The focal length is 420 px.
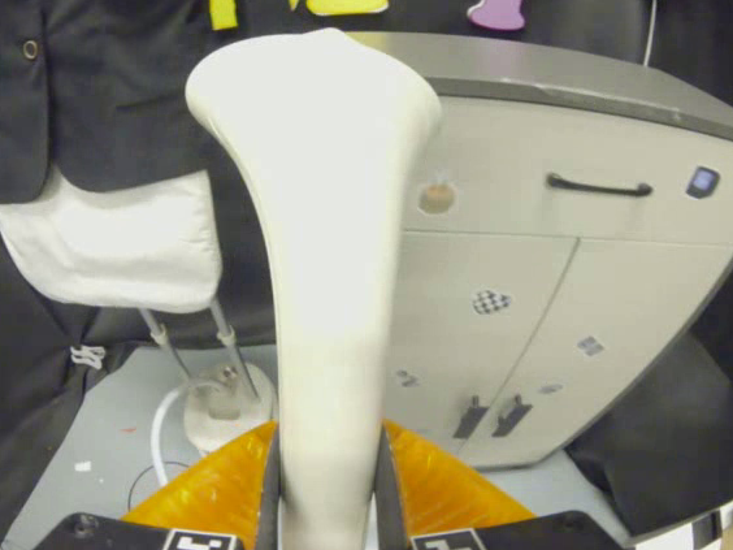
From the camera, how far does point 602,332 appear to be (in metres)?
0.369

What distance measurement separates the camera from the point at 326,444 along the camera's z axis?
110mm

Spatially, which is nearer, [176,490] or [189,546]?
[189,546]

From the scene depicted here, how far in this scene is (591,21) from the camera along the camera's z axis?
1.844 ft

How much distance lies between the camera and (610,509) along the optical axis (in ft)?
1.746

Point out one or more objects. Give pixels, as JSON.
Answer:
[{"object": "grey cabinet", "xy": [571, 265]}, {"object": "jacket", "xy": [77, 44]}]

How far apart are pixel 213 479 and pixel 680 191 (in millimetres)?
369

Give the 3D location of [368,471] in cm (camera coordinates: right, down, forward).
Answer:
(0.2, 6.7, 11.2)

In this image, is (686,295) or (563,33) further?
(563,33)

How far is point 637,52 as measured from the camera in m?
0.583

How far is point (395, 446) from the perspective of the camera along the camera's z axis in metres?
0.124

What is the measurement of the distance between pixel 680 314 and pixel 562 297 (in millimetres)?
166

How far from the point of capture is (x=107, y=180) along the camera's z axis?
29.0cm

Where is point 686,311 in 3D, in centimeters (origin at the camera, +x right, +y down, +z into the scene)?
(34.4, 4.9, 34.7)

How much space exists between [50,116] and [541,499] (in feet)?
2.935

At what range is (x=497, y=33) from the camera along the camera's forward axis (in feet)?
1.947

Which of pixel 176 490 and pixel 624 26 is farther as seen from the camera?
pixel 624 26

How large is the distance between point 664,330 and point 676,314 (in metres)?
0.030
